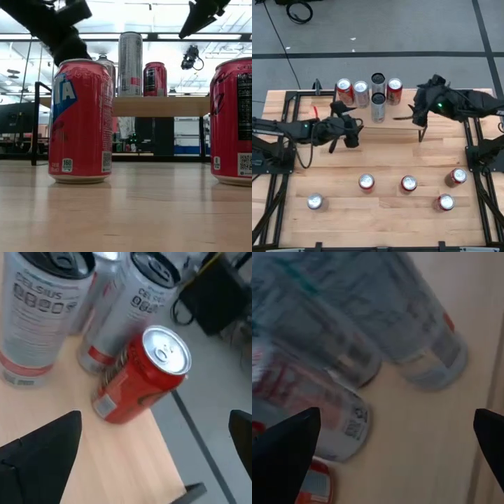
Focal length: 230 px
how far the red can located at (142, 374) from gripper fingers
93 millimetres

